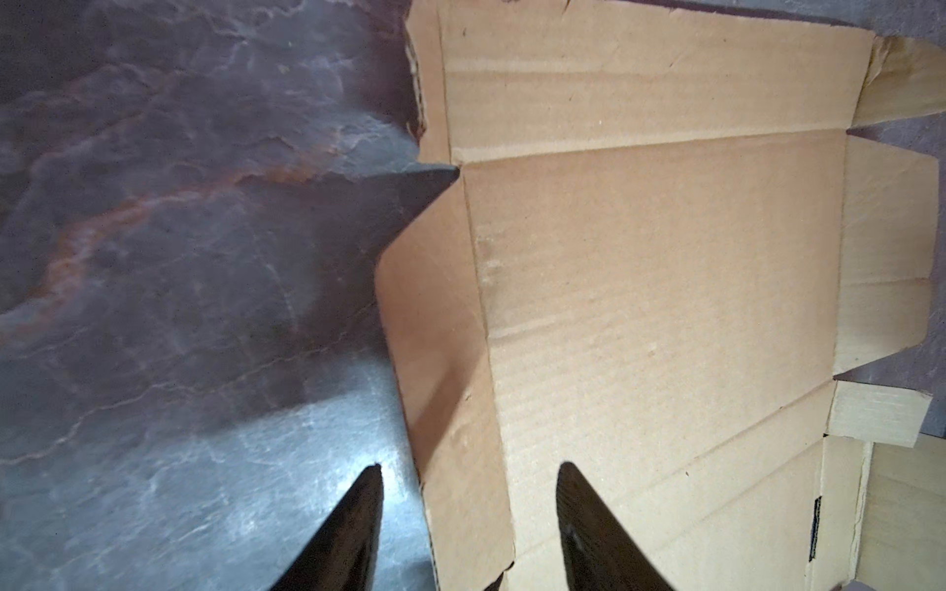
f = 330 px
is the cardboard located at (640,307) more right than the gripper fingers Yes.
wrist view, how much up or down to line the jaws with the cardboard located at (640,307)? Up: 0.9 centimeters.
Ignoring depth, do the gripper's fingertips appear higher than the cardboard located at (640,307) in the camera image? No.
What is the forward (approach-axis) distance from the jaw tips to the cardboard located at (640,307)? About 7.9 centimeters.
